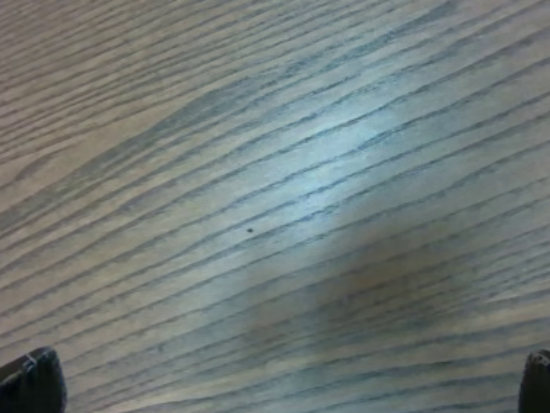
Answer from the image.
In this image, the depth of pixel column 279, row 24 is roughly 7.9 in.
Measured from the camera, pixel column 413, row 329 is 7.5 in away.
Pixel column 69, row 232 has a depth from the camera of 8.6 in.
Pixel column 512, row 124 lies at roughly 7.2 in from the camera.
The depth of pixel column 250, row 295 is 8.0 in.
